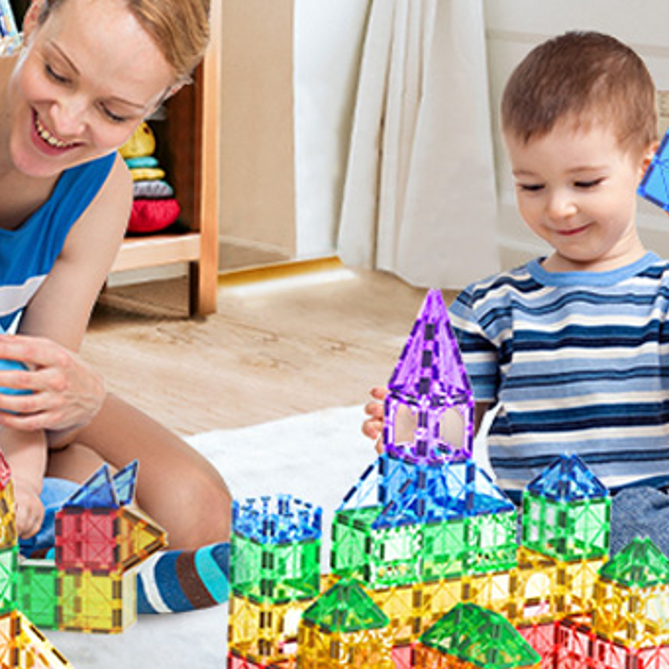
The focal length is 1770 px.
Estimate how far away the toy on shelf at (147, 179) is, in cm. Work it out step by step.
Edges: (144, 122), (154, 233)
Real size ≈ 19.1 cm
Apparent size = √((154 − 144)² + (233 − 122)²) = 111 px
Depth = focal length × real size ÷ apparent size = 1770 × 19.1 ÷ 111 = 304.6 cm
